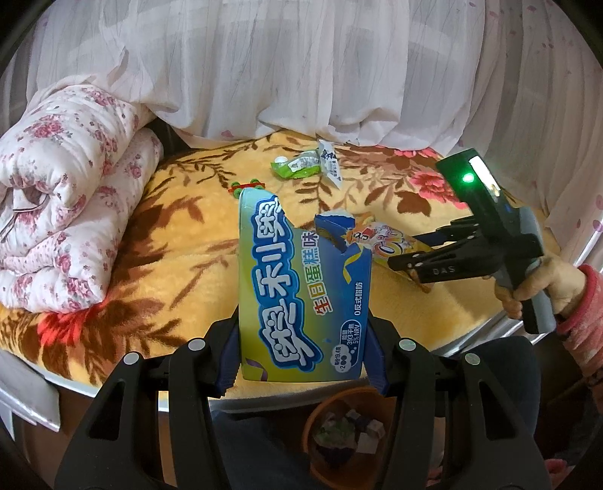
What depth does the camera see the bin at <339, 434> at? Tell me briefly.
It's roughly 0.416 meters from the lens.
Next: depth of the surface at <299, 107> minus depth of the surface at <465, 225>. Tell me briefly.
Estimated 0.345 meters.
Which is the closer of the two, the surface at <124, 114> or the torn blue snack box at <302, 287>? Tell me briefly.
The torn blue snack box at <302, 287> is closest.
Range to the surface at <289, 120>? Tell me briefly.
About 0.602 meters.
